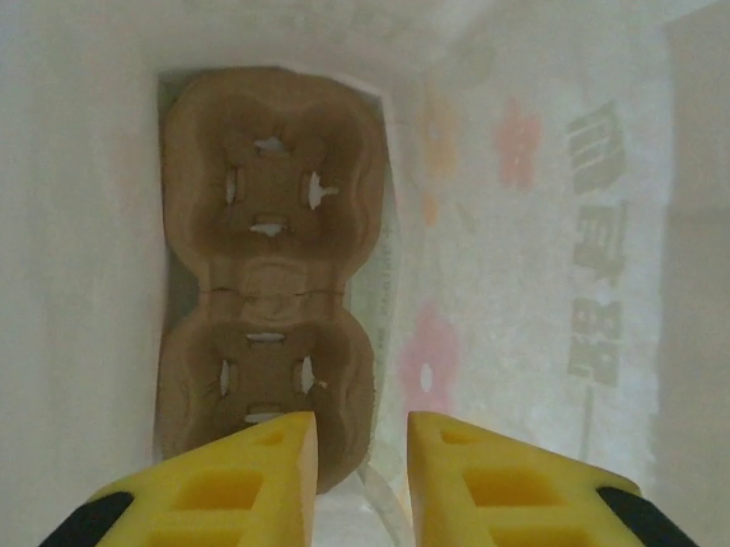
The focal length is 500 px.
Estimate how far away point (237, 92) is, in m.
0.230
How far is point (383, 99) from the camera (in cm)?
24.0
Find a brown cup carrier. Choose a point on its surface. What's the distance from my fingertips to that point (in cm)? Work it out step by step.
Where the fingertips would meet: pixel (362, 438), depth ≈ 9.3 cm
Brown cup carrier: pixel (276, 153), depth ≈ 27.6 cm
Forward = object depth − fingertip depth = 27.6 − 9.3 = 18.3 cm
Right of the fingertips ≈ -4.6 cm
Down from the fingertips ≈ -8.8 cm
Distance = √(forward² + right² + down²) = √(18.3² + (-4.6)² + (-8.8)²) = 20.8 cm
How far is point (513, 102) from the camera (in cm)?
15.2
